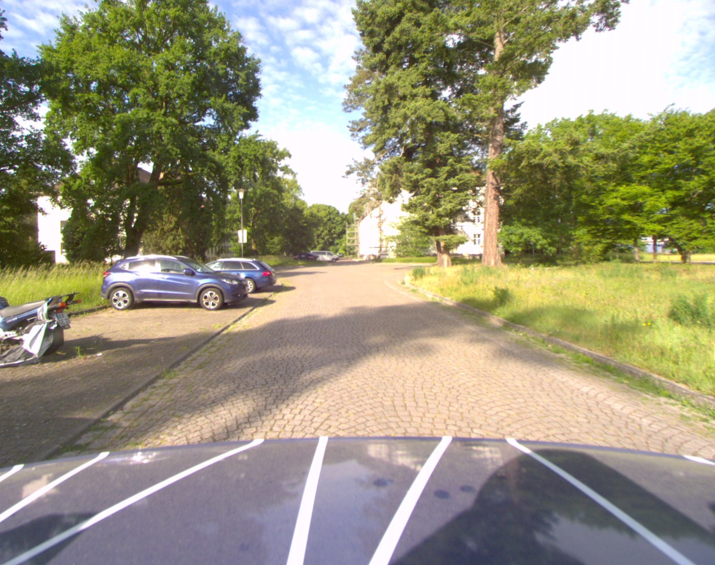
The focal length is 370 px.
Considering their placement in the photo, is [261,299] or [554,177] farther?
[554,177]

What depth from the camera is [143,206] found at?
25.3 metres

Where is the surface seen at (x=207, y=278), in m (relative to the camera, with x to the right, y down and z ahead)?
(-4.37, -0.11, 10.22)

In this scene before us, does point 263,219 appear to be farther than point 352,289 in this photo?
Yes

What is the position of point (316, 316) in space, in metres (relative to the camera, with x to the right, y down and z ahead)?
(-1.15, 0.88, 9.84)

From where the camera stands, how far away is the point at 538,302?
9.46m

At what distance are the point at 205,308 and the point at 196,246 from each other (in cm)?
4033

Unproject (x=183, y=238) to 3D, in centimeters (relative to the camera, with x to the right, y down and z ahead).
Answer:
(-2292, -575, 4549)

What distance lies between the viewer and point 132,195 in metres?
25.6

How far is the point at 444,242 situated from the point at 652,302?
514 inches

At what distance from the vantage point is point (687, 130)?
25.4m

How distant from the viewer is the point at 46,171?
2030cm

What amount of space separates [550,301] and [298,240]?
69.9m

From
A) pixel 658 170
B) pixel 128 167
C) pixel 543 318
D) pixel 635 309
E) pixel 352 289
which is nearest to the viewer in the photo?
pixel 543 318

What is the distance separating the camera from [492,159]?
71.4ft

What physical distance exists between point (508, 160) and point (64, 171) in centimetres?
2337

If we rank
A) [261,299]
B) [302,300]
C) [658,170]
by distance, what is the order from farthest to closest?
1. [658,170]
2. [261,299]
3. [302,300]

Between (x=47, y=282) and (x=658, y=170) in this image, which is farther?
(x=658, y=170)

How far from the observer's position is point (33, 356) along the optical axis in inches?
193

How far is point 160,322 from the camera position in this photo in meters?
9.08

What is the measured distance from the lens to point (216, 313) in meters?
10.2

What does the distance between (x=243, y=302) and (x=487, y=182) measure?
56.2 feet

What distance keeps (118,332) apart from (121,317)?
6.81 feet
